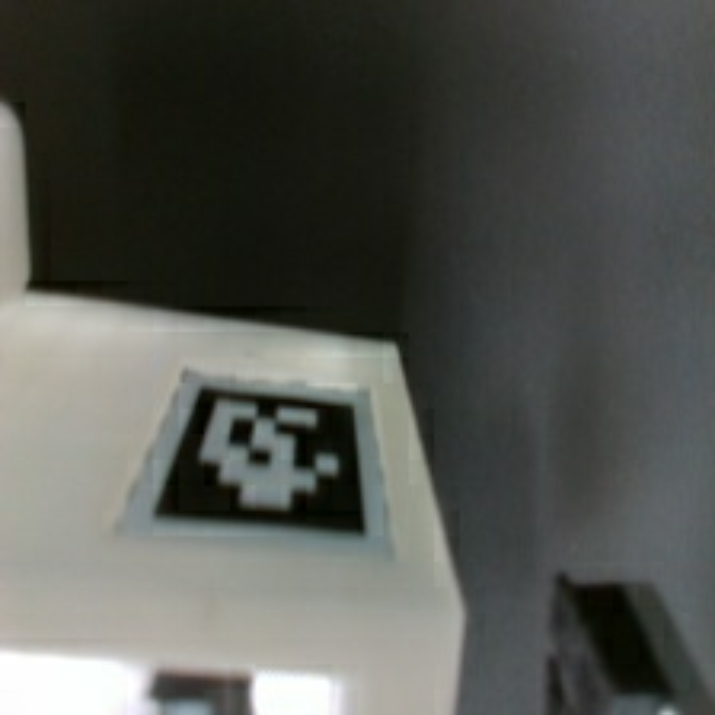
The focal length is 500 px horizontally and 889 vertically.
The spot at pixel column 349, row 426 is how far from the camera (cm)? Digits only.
6.3

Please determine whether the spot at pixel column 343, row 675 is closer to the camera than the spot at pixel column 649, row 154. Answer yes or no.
yes

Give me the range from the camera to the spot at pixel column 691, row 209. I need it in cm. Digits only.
8.3

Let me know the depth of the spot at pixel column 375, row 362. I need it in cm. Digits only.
7.7

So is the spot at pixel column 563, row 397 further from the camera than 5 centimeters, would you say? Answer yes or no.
yes

